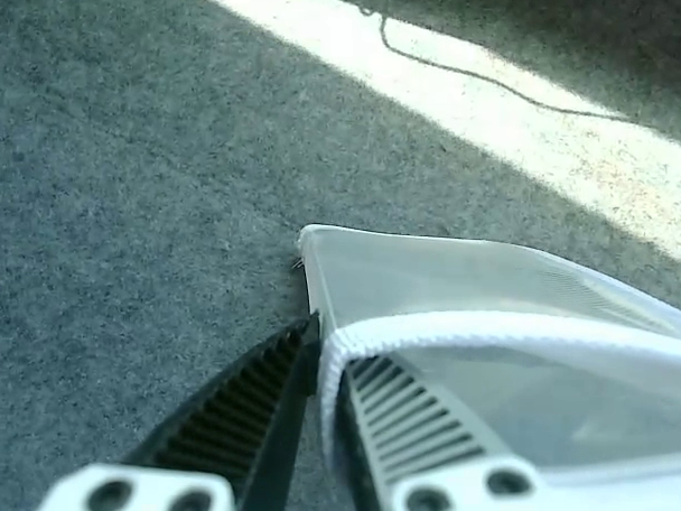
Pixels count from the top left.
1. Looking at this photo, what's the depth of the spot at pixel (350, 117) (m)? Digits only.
0.341
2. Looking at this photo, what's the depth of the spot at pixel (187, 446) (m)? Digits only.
0.086
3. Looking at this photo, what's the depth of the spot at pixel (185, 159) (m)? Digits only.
0.334
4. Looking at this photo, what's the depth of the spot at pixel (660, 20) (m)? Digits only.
0.359
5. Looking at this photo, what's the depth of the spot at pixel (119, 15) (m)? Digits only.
0.360
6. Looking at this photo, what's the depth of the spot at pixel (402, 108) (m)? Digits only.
0.343
